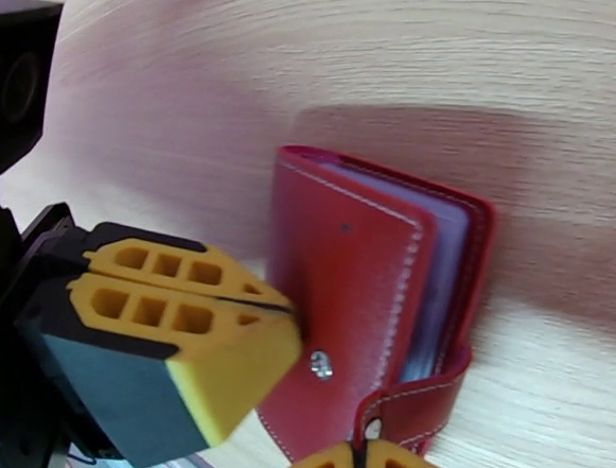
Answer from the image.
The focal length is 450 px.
What's the depth to pixel (82, 302)?
Answer: 0.104 m.
What's the camera's distance to pixel (284, 75)?
Answer: 0.158 m.
need distance pixel (346, 141) to pixel (148, 343)
Answer: 0.089 m.
